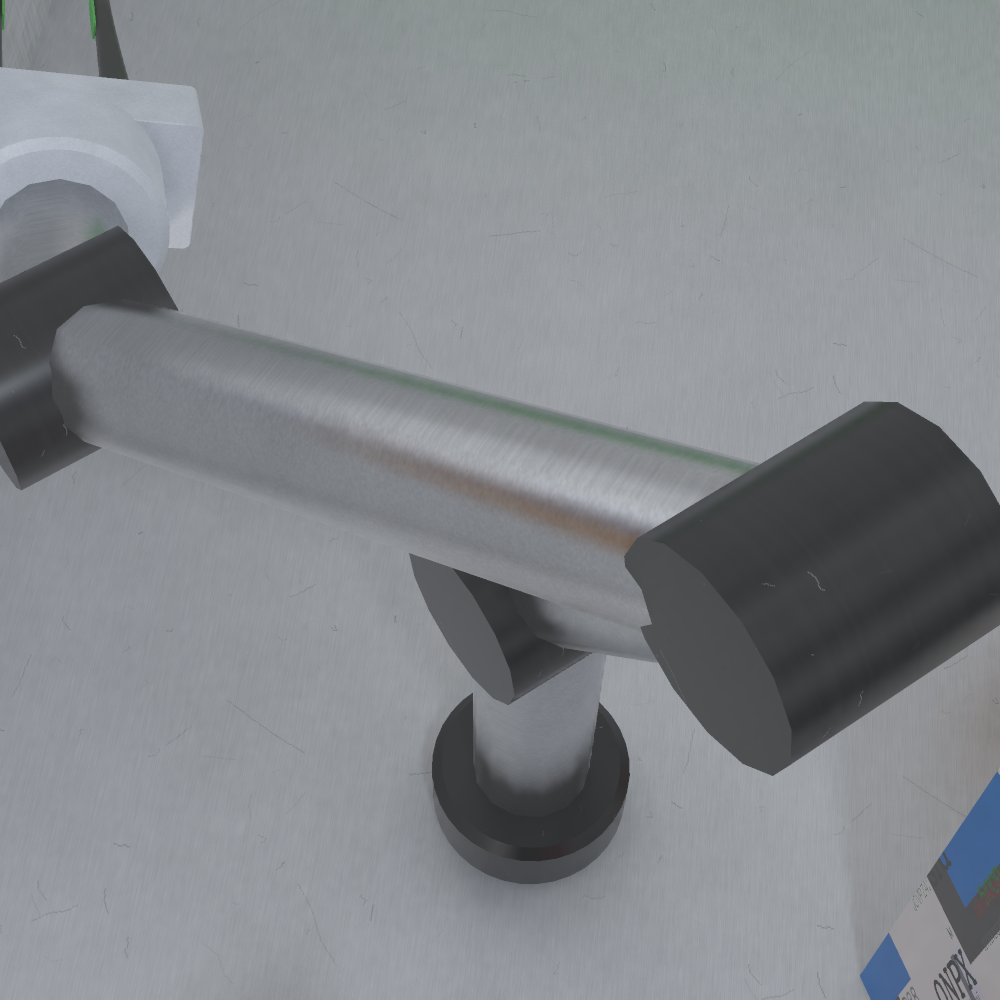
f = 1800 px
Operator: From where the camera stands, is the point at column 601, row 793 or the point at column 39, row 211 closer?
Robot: The point at column 39, row 211.
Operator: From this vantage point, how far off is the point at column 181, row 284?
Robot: 85.4 centimetres.
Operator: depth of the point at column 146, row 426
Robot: 49.9 centimetres.
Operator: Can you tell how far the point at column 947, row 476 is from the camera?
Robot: 37.7 centimetres.
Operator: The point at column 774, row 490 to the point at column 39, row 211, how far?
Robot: 29.8 centimetres.
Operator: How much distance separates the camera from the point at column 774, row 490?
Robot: 37.9 centimetres.
